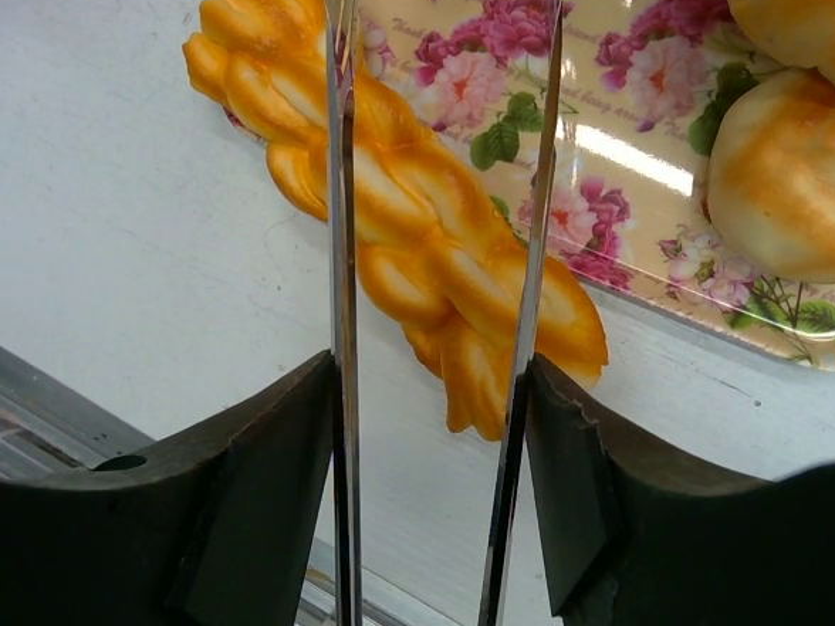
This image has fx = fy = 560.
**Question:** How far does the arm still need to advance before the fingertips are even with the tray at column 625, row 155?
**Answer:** 0.110 m.

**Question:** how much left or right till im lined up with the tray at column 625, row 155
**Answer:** 0.075 m to the right.

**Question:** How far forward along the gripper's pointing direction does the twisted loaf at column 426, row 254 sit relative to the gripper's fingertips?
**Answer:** 0.065 m.

